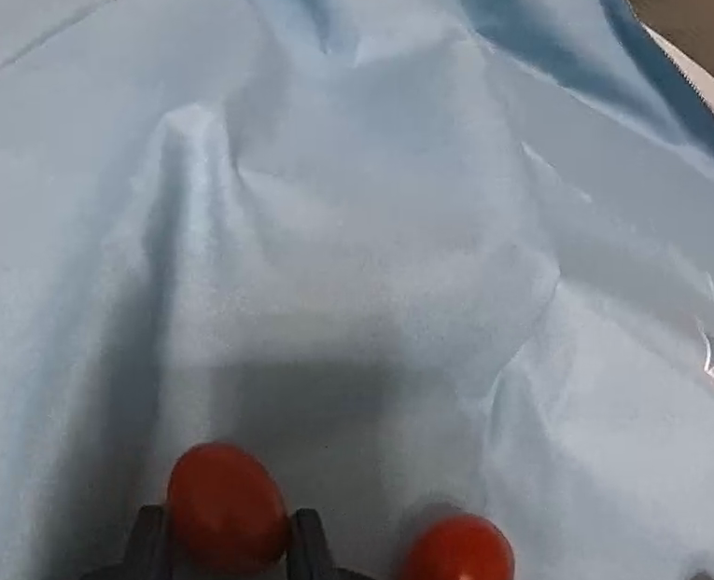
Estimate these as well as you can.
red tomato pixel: (226, 506)
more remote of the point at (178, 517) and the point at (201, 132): the point at (201, 132)
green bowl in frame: no
